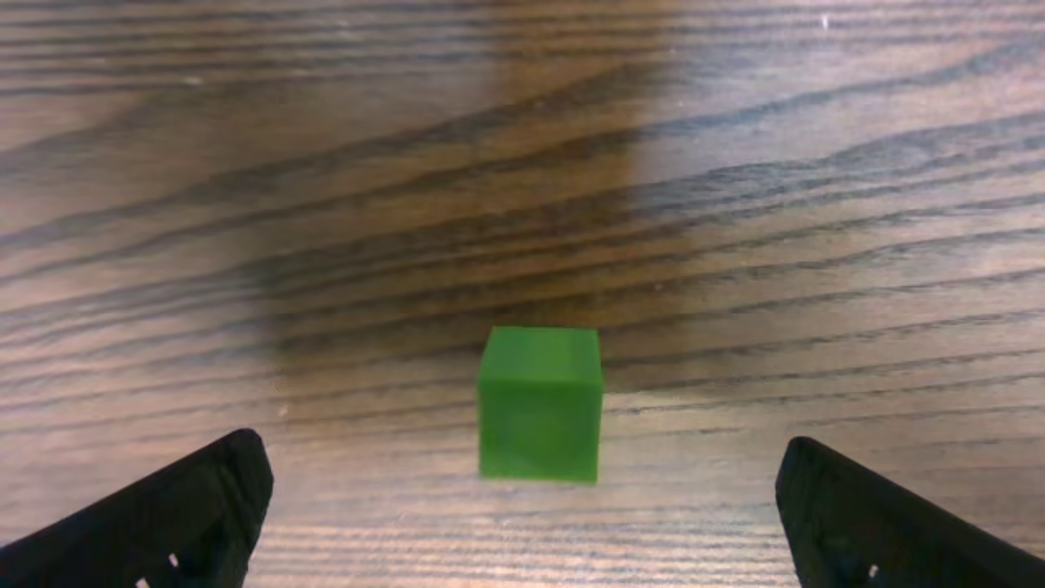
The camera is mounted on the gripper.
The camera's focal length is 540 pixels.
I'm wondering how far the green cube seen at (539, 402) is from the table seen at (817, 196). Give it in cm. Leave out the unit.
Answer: 7.6
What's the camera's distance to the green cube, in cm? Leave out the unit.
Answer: 10.7
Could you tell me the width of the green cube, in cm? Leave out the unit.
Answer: 2.5
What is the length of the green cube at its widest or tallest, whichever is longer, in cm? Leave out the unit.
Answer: 3.5
